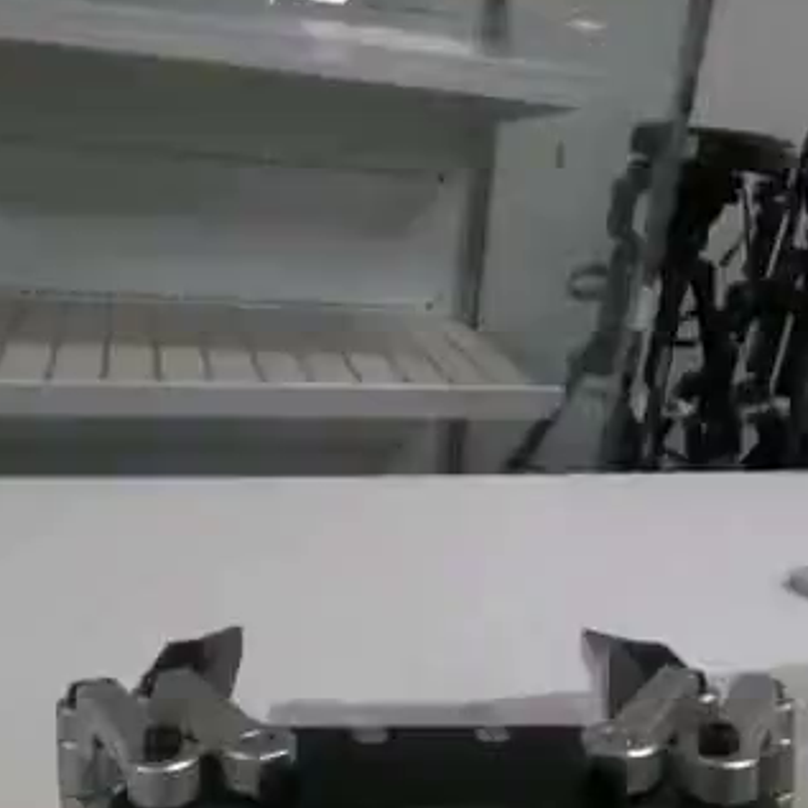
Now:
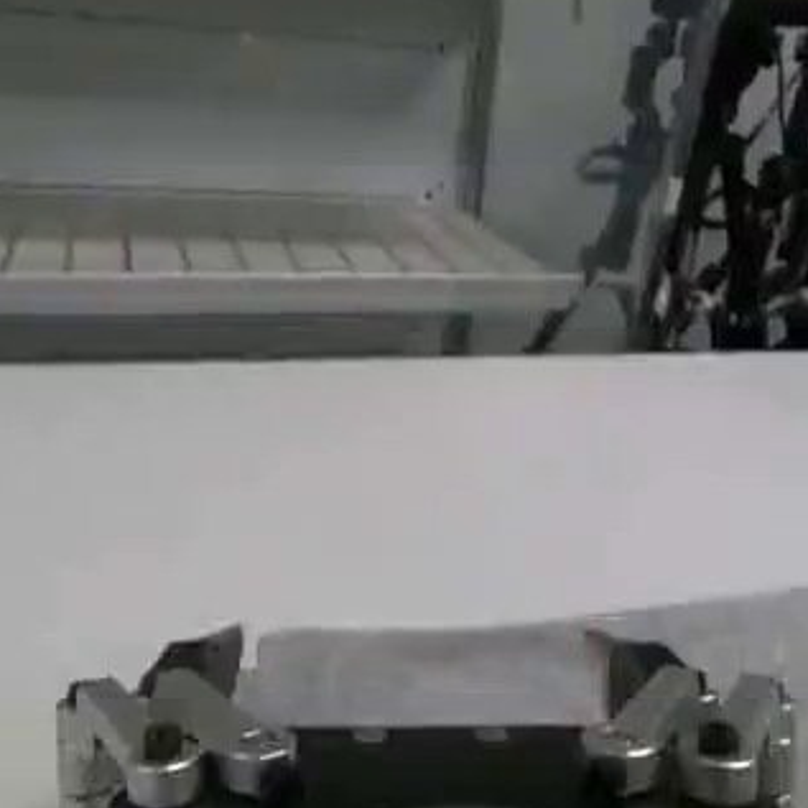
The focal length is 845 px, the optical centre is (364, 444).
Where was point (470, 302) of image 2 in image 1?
[465, 410]
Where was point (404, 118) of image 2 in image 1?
[408, 238]
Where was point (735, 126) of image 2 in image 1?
[706, 253]
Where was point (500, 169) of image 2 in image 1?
[495, 285]
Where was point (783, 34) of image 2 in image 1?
[745, 177]
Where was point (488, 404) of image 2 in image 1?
[462, 518]
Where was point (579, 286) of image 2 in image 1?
[563, 397]
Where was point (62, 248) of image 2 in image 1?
[99, 355]
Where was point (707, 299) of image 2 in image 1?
[683, 407]
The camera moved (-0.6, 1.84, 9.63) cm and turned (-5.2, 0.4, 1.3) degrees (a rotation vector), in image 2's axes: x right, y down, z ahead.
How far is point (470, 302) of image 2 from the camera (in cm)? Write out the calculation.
Same point in image 1: (465, 410)
Lens distortion: small
With the camera's turn undone = (465, 410) rotated by (5.2, -0.4, -1.3) degrees = (458, 331)
Shift in y = 331 - 302 = 29 px
Pixels from centre = 331 - 444 = -113 px
Depth = (focal length * move down - pixels from centre * move ahead) / shift = (845 * 1.84 - (-113) * 9.63) / 29 = (1554.8 - (-1088.19)) / 29 = 2642.99 / 29 = 91.1 cm
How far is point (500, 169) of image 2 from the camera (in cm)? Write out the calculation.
Same point in image 1: (495, 285)
Lens distortion: small
With the camera's turn undone = (495, 285) rotated by (5.2, -0.4, -1.3) degrees = (487, 201)
Shift in y = 201 - 169 = 32 px
Pixels from centre = 201 - 444 = -243 px
Depth = (focal length * move down - pixels from centre * move ahead) / shift = (845 * 1.84 - (-243) * 9.63) / 32 = (1554.8 - (-2340.09)) / 32 = 3894.89 / 32 = 121.7 cm
